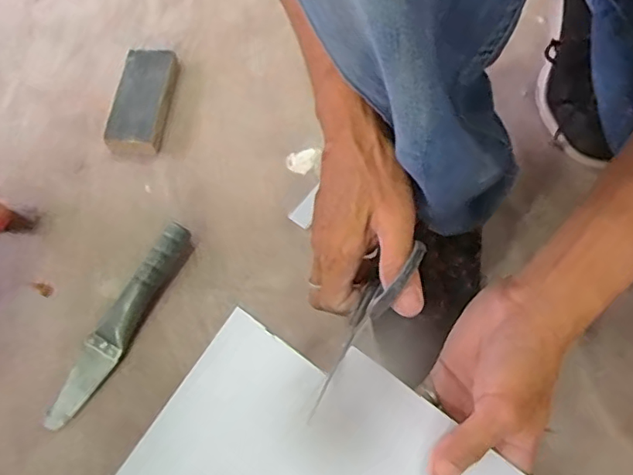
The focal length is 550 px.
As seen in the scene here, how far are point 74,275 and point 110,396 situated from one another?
126 millimetres

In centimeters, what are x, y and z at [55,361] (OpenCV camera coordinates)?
(-23.9, 11.4, 50.3)

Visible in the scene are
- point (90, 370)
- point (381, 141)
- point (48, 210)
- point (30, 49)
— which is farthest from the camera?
point (30, 49)

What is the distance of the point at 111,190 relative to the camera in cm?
56.8

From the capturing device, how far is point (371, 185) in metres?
0.339

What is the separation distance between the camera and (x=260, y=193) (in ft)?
1.845

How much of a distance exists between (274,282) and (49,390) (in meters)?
0.221

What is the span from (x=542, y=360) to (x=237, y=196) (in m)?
0.347

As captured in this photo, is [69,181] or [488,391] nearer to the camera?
[488,391]

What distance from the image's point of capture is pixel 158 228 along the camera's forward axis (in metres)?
0.553

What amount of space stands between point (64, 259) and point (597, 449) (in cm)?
50.7

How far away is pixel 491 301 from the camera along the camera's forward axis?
336 millimetres

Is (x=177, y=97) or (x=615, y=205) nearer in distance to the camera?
(x=615, y=205)

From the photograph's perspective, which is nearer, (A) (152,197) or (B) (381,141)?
(B) (381,141)

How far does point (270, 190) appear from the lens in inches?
22.18

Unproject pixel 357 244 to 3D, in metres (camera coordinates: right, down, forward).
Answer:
(0.027, 0.004, 0.352)

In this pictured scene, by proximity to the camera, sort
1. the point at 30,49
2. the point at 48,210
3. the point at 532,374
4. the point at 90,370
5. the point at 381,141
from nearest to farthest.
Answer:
1. the point at 532,374
2. the point at 381,141
3. the point at 90,370
4. the point at 48,210
5. the point at 30,49

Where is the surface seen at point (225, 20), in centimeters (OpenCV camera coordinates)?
(-11.0, -26.3, 66.5)

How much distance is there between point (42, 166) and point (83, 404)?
0.841ft

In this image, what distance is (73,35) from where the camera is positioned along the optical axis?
66.2 centimetres

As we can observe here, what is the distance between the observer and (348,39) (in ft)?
0.820

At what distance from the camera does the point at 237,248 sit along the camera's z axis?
0.538m

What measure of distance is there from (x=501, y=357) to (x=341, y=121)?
6.80 inches
